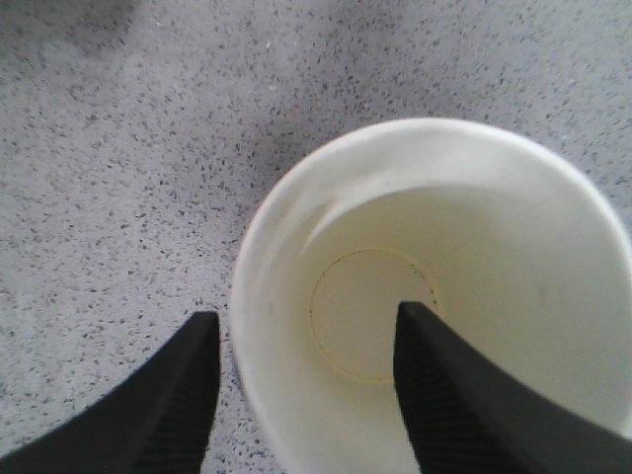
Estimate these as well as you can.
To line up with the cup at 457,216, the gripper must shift right.
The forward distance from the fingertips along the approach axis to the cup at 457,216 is 4.1 cm.
